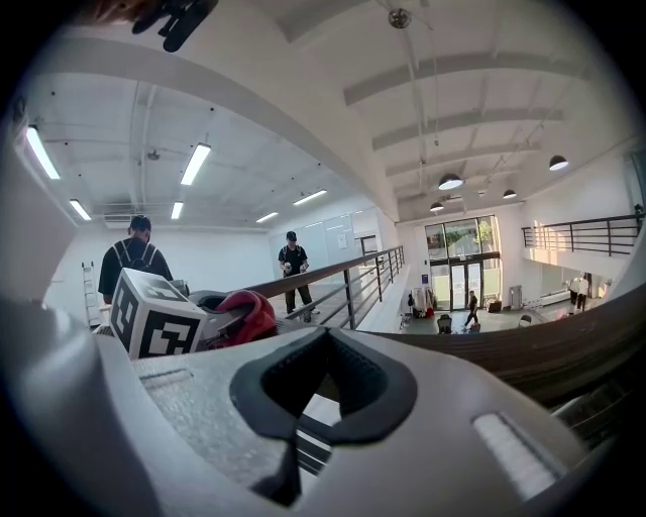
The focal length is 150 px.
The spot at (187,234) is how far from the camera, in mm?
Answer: It's roughly 4261 mm from the lens.
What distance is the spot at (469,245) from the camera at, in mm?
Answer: It's 5473 mm away.
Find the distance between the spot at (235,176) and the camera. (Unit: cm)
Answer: Close to 365.2 cm.
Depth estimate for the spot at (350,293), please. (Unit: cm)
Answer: Approximately 154.6 cm.
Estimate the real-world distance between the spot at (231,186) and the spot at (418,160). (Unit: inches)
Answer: My estimate is 230.1 in.
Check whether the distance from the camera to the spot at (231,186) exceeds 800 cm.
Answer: Nope
